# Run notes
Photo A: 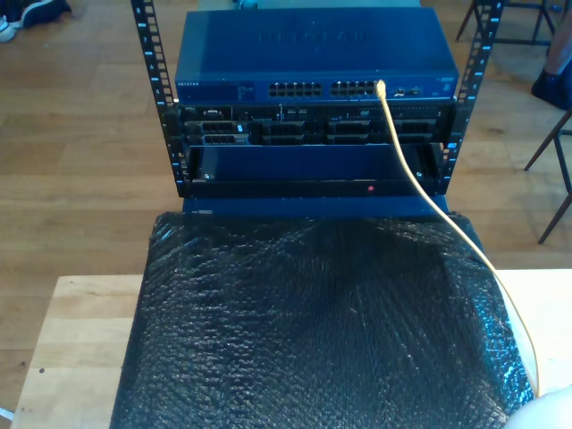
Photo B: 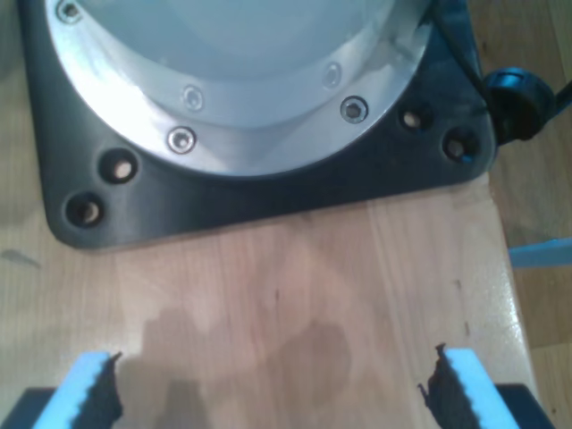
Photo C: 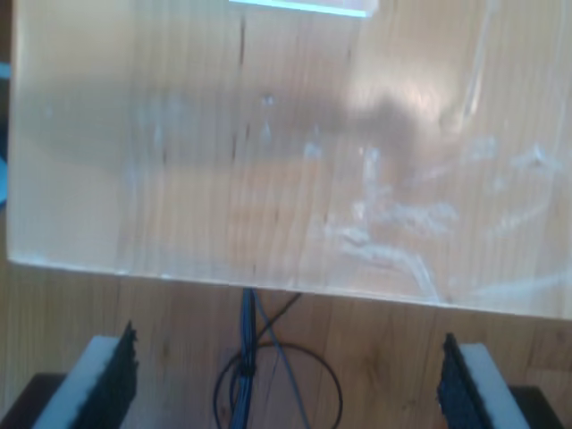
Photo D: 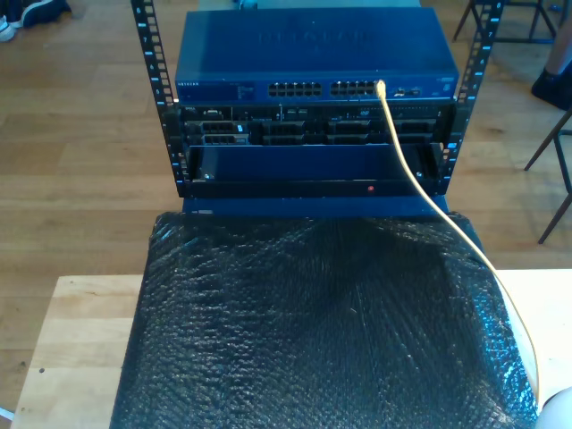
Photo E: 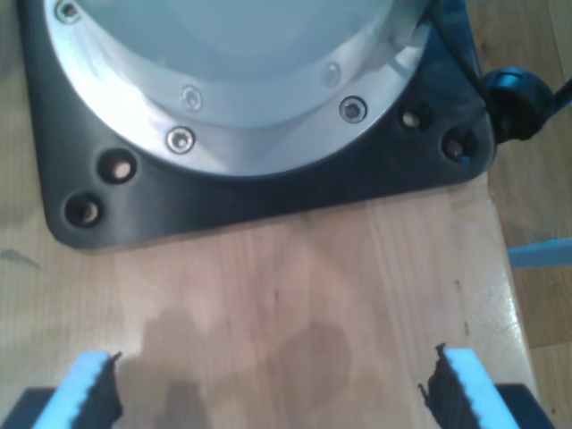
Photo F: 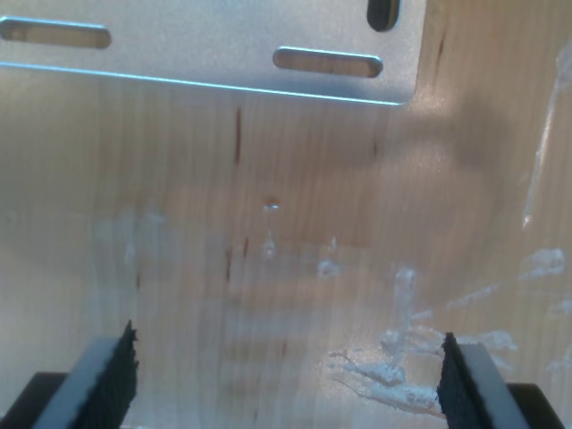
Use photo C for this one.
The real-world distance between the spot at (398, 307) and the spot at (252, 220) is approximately 605 mm.
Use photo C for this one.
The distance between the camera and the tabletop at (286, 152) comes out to 215 mm.
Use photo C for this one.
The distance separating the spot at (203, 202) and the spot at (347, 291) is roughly 70 mm.
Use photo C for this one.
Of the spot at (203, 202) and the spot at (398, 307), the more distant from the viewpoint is the spot at (398, 307).
